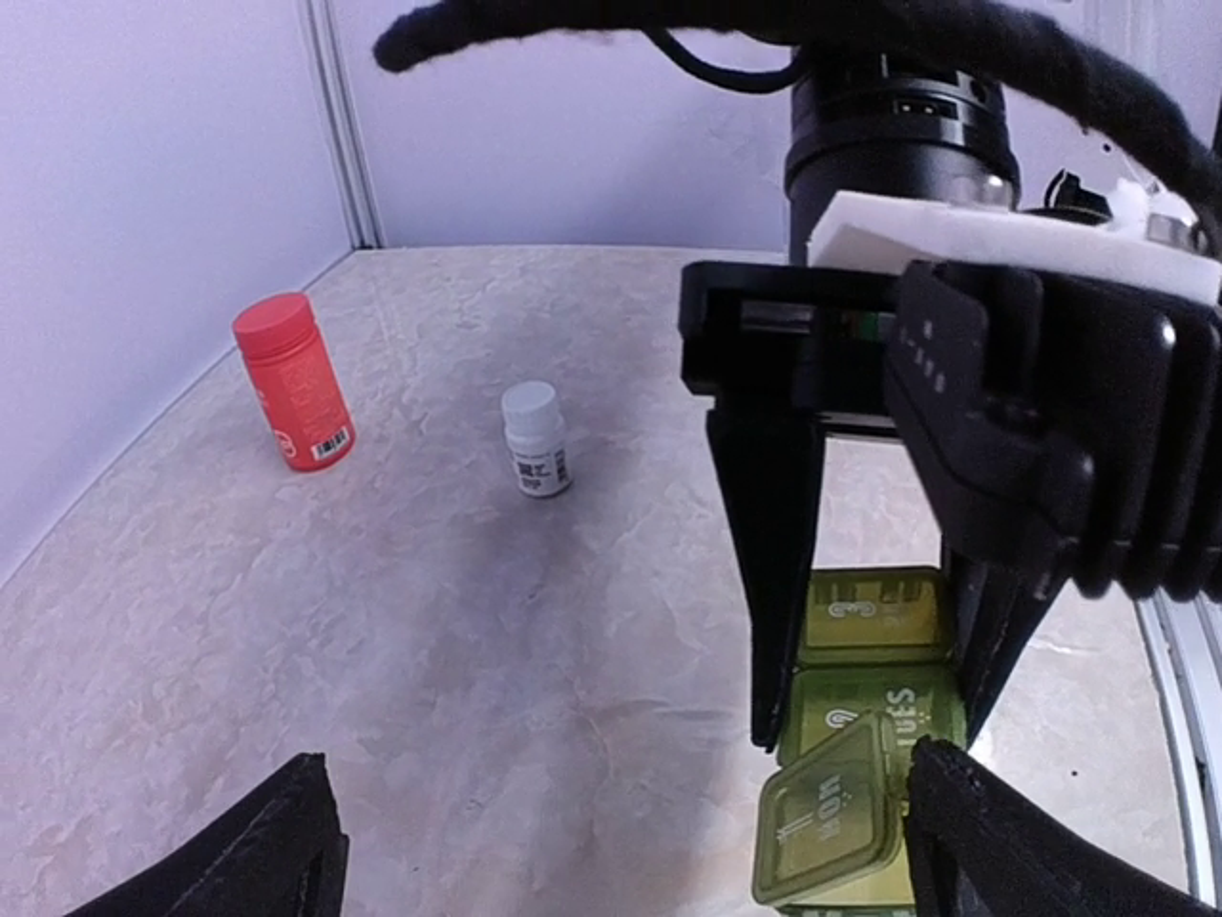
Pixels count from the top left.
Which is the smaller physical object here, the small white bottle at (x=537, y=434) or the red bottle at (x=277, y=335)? the small white bottle
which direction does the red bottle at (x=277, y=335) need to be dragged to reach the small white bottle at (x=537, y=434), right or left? right
